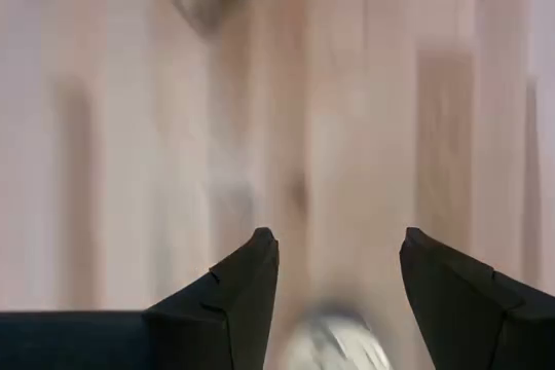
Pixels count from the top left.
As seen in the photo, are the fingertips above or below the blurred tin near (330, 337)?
Above
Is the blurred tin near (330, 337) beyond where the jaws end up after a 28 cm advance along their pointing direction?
No
